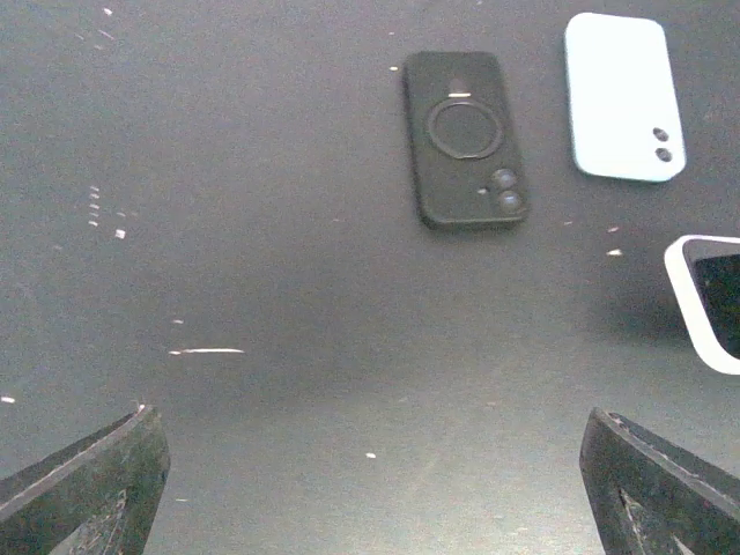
Edge to edge, the black phone at pixel (466, 156) spans 7.6 centimeters.
From the lens, the black phone at pixel (466, 156) is about 31.5 centimeters away.
